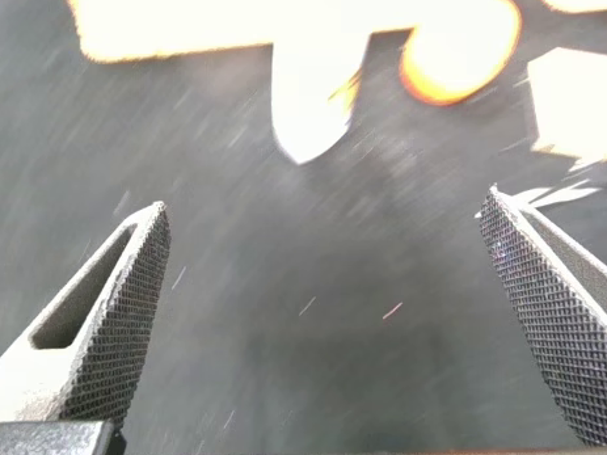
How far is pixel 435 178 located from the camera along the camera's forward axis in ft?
1.049

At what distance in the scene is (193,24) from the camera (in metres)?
0.375

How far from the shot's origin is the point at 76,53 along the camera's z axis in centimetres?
36.3

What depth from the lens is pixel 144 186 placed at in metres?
0.297

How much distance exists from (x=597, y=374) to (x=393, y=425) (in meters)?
0.172

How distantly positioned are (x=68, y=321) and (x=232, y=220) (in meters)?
0.208

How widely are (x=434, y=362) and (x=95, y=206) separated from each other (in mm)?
242

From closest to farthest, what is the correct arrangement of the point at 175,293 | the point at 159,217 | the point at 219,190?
the point at 159,217
the point at 175,293
the point at 219,190

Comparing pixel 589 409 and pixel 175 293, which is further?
pixel 175 293

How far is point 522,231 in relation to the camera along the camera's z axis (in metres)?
0.103

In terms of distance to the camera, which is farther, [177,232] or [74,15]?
[74,15]

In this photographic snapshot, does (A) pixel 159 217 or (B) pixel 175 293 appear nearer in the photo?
(A) pixel 159 217

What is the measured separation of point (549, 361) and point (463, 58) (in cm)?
29.6

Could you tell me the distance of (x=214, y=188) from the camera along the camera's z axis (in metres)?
0.301

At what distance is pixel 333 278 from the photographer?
27.3cm

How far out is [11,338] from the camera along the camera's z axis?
23.6 cm

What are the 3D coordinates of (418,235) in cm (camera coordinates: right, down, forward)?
(7.9, 0.5, 29.4)

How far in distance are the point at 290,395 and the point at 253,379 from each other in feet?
0.073

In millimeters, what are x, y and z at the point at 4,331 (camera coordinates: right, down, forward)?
(-173, 60, 238)

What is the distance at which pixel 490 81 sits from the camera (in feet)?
1.245

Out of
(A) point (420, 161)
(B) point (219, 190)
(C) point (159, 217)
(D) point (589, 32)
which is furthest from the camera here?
(D) point (589, 32)

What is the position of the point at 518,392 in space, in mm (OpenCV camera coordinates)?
(124, 95, 247)

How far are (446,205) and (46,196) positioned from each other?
11.09 inches
